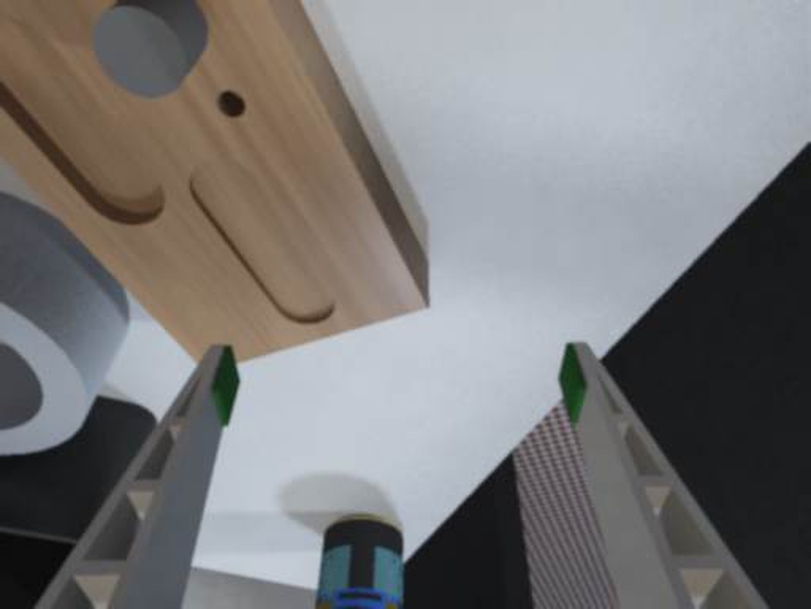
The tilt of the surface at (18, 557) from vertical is 0 deg.
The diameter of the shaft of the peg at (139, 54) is 2 centimeters.
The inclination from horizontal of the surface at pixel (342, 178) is 0 deg.
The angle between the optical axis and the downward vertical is 42 deg.
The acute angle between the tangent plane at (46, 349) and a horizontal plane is 1 deg.
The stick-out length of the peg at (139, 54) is 2 centimeters.
